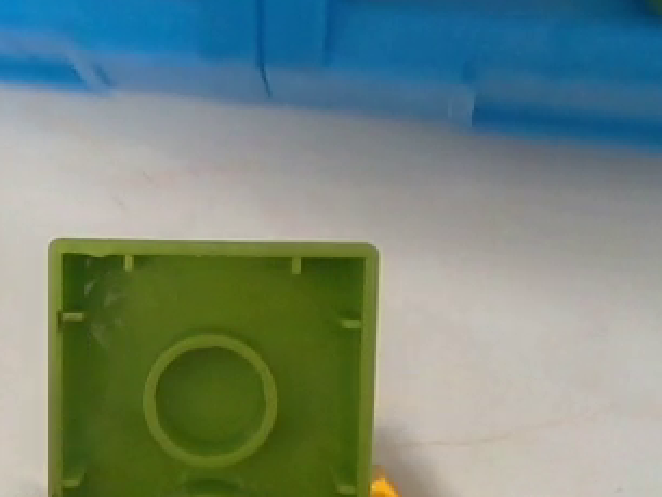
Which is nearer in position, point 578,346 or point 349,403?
point 349,403

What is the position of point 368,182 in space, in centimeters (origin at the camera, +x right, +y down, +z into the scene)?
(0.9, -1.7, 22.2)

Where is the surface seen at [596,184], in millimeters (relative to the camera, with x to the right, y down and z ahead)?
(64, -16, 222)

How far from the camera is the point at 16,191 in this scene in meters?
0.223

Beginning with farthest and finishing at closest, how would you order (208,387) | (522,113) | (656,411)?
1. (656,411)
2. (522,113)
3. (208,387)

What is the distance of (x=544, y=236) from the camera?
0.220 meters

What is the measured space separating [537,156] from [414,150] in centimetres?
3.0

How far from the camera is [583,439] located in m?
0.214

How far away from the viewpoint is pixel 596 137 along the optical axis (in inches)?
7.77

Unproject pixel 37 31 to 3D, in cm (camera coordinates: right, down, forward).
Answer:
(-6.1, -4.6, 17.2)

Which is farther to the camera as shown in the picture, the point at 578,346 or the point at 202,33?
the point at 578,346

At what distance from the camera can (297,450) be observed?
0.082m

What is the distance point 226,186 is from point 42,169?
5.1cm

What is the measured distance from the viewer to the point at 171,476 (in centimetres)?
8.2

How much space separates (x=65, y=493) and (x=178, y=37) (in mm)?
111

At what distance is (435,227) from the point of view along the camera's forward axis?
0.724 ft

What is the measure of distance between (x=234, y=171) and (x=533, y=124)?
0.075 meters

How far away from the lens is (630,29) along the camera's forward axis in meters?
0.170

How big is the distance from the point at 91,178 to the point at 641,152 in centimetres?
13.9

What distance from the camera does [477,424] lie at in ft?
0.705

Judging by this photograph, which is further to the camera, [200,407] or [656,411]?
[656,411]

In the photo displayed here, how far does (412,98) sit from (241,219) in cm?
6.0

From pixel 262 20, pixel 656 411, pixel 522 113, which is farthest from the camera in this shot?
pixel 656 411
